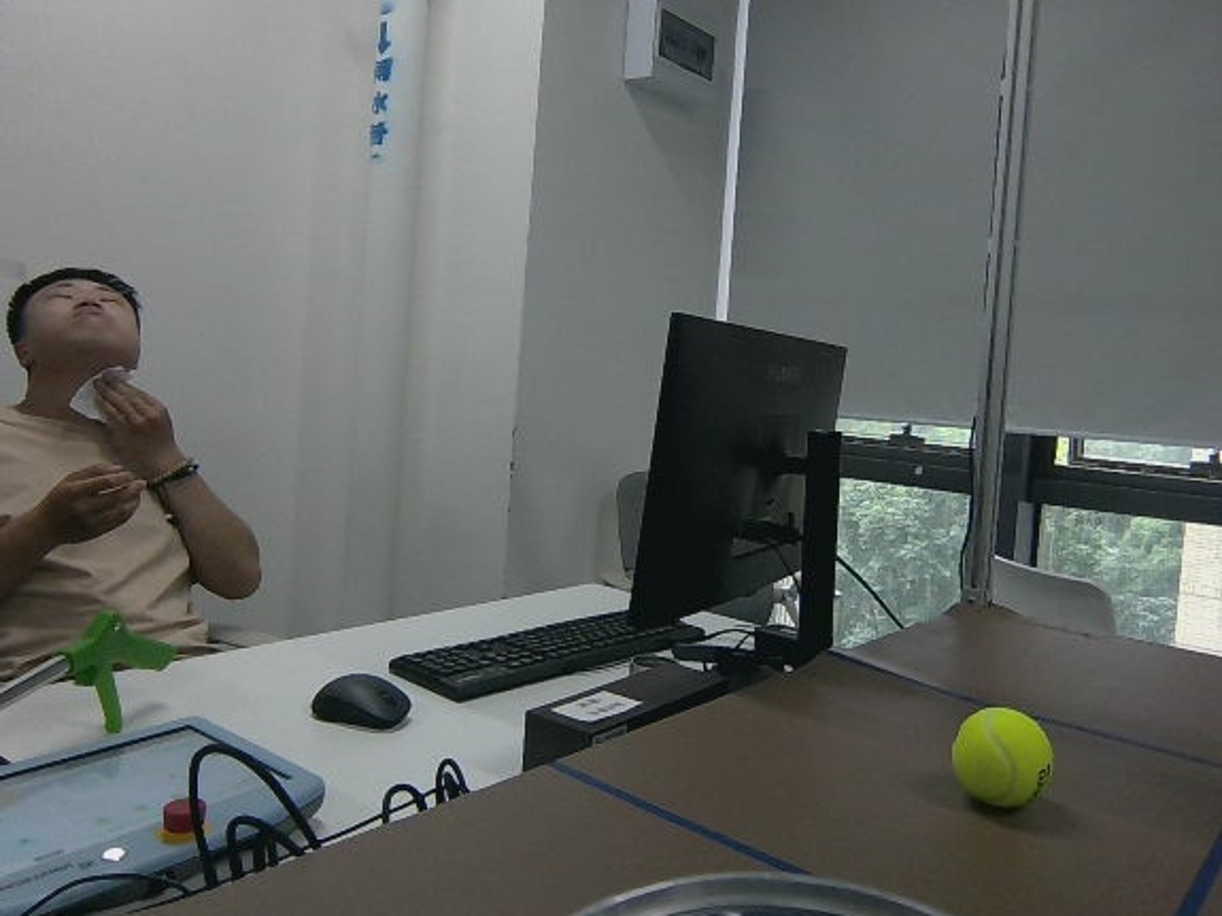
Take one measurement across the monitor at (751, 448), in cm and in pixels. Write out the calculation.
Actual size ≈ 31.0 cm
Endpoints: (732, 599), (766, 333)
Apparent size = sqrt((766 - 732)^2 + (599 - 333)^2) = 268 px
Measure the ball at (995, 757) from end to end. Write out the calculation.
Actual size ≈ 6.7 cm
Endpoints: (953, 757), (1053, 757)
Apparent size = 1053 - 953 = 100 px
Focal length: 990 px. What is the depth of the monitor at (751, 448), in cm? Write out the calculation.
Depth = focal length * actual size / apparent size = 990 * 31.0 / 268 = 114.5 cm
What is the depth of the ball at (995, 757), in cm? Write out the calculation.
Depth = focal length * actual size / apparent size = 990 * 6.7 / 100 = 66.3 cm
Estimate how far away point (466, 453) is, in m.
2.406
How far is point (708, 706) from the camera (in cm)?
85.0
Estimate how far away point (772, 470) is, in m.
1.193
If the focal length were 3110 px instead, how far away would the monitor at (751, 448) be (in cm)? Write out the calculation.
Depth = focal length * actual size / apparent size = 3110 * 31.0 / 268 = 359.7 cm
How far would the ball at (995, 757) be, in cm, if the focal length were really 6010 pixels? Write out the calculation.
Depth = focal length * actual size / apparent size = 6010 * 6.7 / 100 = 402.7 cm
